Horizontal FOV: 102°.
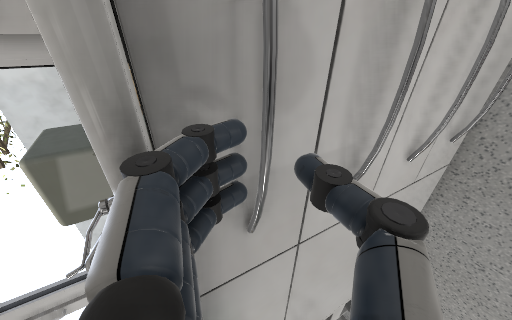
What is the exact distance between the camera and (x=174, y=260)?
0.05 m

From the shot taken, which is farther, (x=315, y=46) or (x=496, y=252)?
(x=496, y=252)

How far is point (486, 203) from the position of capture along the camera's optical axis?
0.63 meters

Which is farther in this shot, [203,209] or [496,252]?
[496,252]

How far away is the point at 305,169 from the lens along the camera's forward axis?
12.1 cm

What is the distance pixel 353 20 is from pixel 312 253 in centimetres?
36.2

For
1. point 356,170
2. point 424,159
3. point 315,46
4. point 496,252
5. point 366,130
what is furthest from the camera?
point 496,252

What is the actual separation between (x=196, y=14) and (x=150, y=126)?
78mm

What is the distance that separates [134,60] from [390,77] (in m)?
0.28

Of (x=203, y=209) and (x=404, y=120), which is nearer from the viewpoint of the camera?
(x=203, y=209)

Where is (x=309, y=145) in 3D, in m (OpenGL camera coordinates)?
(0.062, 0.017, -0.239)

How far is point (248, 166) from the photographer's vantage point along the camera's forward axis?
0.21 meters

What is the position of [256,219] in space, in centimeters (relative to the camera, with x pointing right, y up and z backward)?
(0.1, -6.4, -22.2)

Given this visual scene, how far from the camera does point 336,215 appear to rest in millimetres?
101

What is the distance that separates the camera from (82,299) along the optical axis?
0.88 m

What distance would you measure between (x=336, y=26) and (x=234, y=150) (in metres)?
0.14

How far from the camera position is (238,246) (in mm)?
263

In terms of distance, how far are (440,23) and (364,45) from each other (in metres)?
0.14

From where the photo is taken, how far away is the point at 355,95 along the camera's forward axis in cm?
23.8

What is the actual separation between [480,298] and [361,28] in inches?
40.20

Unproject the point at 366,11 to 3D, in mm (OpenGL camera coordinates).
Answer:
(102, 137, -191)

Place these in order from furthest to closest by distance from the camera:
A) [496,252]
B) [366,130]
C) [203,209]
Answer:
[496,252] → [366,130] → [203,209]

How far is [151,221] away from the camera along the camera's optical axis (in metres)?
0.05
